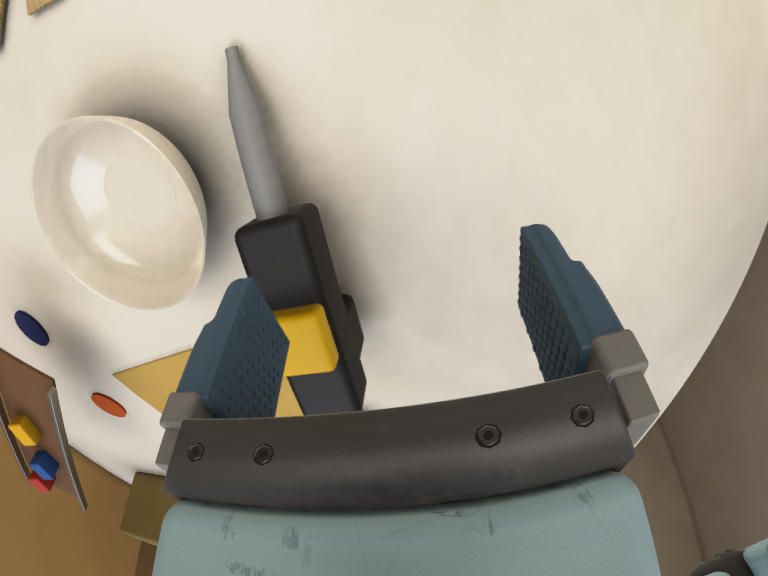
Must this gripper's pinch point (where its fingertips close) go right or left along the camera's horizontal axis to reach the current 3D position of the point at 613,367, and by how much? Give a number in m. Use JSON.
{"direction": "right", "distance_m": 0.047}

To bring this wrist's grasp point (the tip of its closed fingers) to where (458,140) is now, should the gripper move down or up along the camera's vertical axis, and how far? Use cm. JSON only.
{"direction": "up", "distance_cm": 11.5}

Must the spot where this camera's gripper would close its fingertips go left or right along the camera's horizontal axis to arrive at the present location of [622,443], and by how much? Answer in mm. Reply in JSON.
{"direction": "right", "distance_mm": 39}

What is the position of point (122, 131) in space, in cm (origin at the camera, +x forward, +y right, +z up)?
(22.1, -21.3, 12.8)

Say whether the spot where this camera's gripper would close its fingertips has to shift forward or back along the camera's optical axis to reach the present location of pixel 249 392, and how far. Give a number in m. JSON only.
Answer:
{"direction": "back", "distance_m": 0.022}

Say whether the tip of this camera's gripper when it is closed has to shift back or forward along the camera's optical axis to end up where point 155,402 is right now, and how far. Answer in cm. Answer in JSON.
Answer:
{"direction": "forward", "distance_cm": 39.6}

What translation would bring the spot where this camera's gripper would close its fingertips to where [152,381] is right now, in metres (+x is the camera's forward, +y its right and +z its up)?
(0.349, -0.371, -0.148)

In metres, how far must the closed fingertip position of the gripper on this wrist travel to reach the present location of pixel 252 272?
0.150

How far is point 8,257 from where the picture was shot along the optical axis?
315 mm

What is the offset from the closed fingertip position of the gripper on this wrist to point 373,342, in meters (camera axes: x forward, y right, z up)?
(0.282, -0.015, -0.062)

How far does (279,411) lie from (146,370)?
22.0 centimetres

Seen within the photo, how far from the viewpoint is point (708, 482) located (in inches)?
58.92

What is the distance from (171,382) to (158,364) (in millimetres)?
46

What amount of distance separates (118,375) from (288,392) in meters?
0.309

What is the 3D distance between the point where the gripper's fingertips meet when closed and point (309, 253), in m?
0.124

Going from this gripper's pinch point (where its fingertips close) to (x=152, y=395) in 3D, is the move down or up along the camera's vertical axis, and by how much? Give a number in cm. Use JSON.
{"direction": "down", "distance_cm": 18.2}

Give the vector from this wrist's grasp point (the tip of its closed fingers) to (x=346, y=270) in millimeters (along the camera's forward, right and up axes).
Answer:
(212, -38, 18)

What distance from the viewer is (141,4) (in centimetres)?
16.8

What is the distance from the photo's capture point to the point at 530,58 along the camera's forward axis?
0.695 ft

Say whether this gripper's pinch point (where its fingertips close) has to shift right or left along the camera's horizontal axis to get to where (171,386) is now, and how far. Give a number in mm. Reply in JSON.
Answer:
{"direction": "left", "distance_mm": 336}
